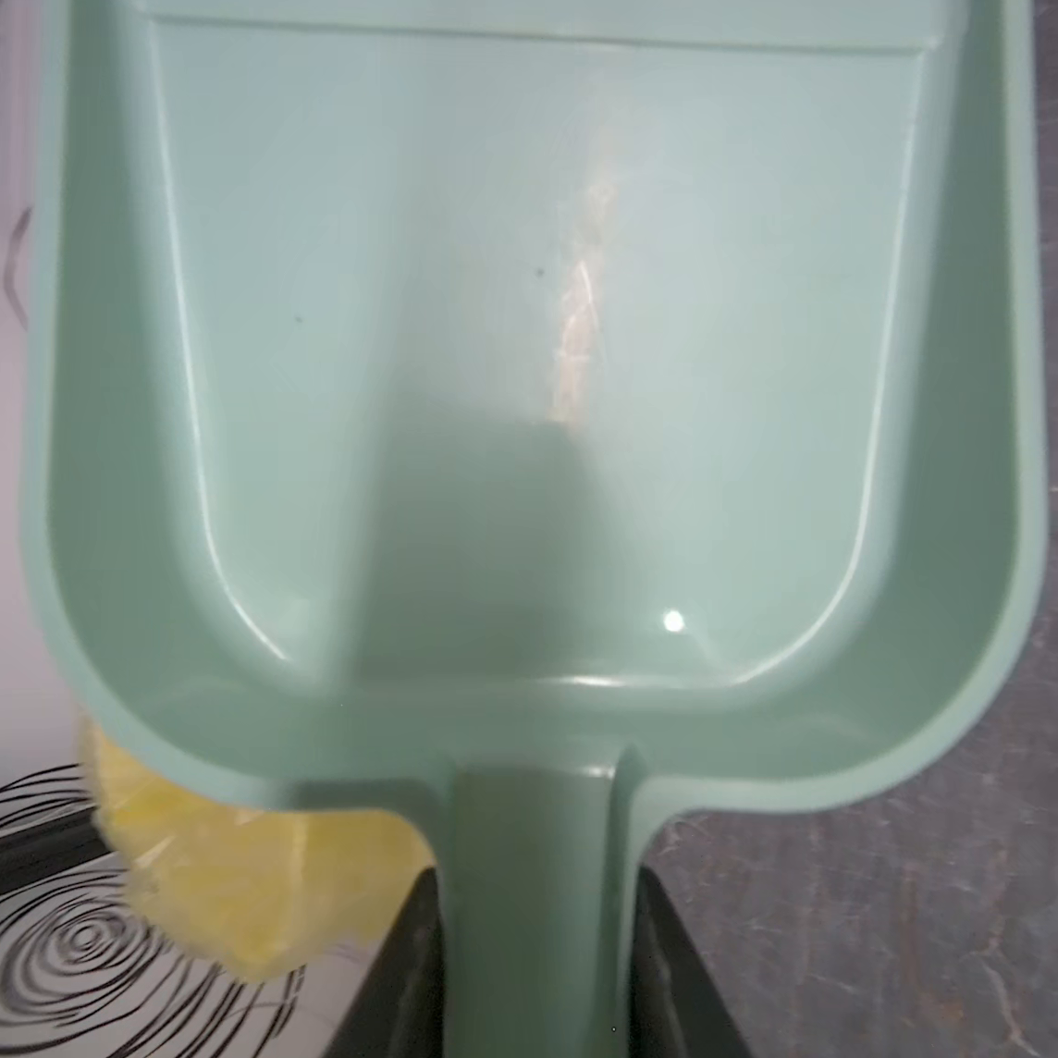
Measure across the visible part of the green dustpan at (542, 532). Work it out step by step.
Actual size ≈ 13.9 cm
Endpoints: (26, 532), (1042, 532)
Apparent size = 1042 - 26 = 1016 px
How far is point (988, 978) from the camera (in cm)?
31.4
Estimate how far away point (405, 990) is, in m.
0.07
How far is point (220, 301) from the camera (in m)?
0.11
